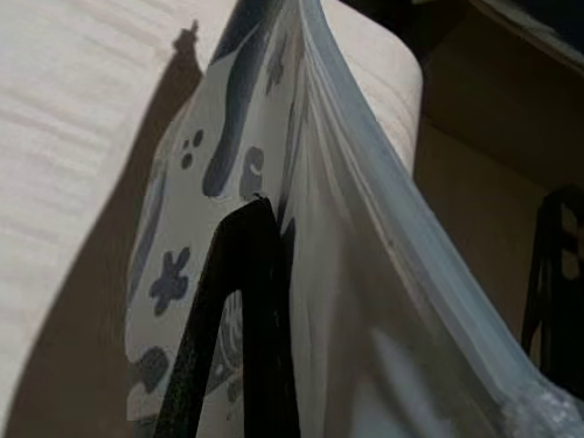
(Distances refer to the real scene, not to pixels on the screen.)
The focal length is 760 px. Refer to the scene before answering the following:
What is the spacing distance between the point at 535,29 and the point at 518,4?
0.054 meters

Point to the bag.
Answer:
(394, 326)

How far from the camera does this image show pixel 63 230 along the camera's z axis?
0.741 feet

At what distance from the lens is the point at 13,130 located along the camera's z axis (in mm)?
235

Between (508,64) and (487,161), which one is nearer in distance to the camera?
(508,64)

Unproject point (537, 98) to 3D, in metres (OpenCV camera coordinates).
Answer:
(0.451, -0.222, 1.483)

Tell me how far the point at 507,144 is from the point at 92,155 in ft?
4.711

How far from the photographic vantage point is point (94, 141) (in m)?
0.248

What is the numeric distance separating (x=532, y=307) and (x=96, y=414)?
496 millimetres

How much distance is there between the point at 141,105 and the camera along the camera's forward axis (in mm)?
268

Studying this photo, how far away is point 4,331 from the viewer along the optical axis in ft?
0.657

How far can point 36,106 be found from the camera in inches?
9.59

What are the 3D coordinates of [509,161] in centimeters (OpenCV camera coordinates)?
(44.2, -11.6, 163.0)

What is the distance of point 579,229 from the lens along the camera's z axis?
0.667m

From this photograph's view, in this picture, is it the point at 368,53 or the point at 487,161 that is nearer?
the point at 368,53

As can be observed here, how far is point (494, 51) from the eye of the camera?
141.3 cm

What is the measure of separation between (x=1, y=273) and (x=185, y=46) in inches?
4.96

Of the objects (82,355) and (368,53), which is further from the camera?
(368,53)
